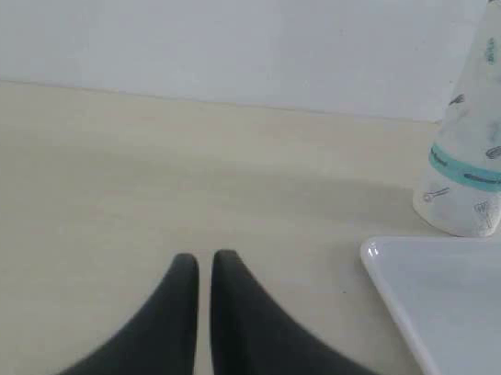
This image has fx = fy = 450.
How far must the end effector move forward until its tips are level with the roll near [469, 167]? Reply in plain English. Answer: The remaining forward travel before the fingers are even with the roll near [469, 167] is 29.0 centimetres.
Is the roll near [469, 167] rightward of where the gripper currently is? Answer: Yes
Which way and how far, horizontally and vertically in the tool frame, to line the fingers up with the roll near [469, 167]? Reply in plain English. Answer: Aligning the claw with the roll near [469, 167] in the end effector's frame takes 23.6 centimetres to the right and 5.8 centimetres down.
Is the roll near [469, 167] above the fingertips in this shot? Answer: Yes.
